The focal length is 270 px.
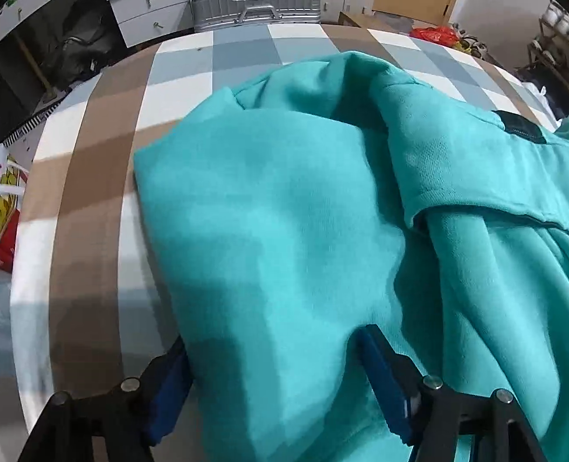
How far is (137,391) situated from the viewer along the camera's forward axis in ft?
0.199

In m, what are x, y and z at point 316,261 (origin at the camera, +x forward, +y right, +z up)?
(0.105, 0.013, -0.012)

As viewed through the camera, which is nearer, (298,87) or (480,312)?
(480,312)

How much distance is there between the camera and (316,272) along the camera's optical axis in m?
0.103

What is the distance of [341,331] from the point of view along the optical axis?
0.318 ft

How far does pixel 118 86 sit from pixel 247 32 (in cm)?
12.0

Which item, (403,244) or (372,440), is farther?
(403,244)

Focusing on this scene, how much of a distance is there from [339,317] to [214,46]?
0.221 metres

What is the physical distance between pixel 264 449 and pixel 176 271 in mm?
76

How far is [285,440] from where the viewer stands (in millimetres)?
76

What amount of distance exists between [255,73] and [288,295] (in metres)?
0.151

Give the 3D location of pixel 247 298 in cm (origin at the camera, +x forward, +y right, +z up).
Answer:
(9.2, -1.3, -2.4)

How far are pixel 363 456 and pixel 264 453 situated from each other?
0.132 feet

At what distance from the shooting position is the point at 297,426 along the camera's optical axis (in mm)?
79

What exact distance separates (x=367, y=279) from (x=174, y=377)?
0.082 meters

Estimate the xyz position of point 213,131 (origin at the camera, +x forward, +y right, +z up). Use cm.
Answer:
(11.7, -3.3, 4.7)

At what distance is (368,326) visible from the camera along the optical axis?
0.314ft

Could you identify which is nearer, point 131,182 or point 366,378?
point 366,378

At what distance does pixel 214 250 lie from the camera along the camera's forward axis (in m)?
0.097

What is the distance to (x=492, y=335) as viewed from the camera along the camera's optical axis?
78 mm

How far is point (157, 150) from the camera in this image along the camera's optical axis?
0.118m
